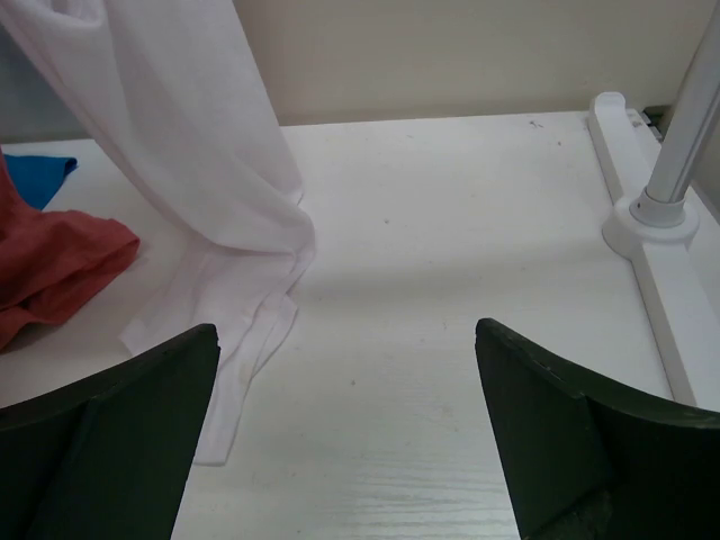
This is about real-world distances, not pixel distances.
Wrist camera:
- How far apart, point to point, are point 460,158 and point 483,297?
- Just about 178 mm.
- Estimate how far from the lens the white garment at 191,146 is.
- Approximately 248 mm.
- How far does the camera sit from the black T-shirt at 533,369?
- I don't see the black T-shirt anywhere in the frame.
